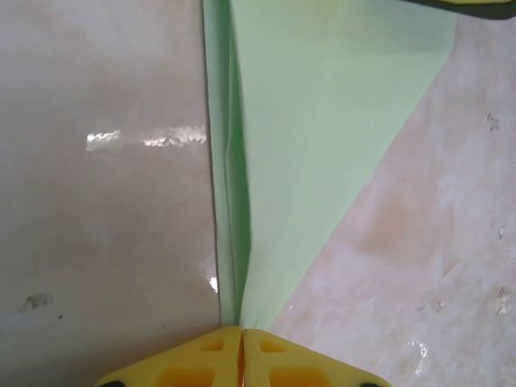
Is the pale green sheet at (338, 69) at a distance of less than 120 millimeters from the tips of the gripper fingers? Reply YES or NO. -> YES
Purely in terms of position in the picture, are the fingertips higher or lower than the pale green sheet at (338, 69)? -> lower
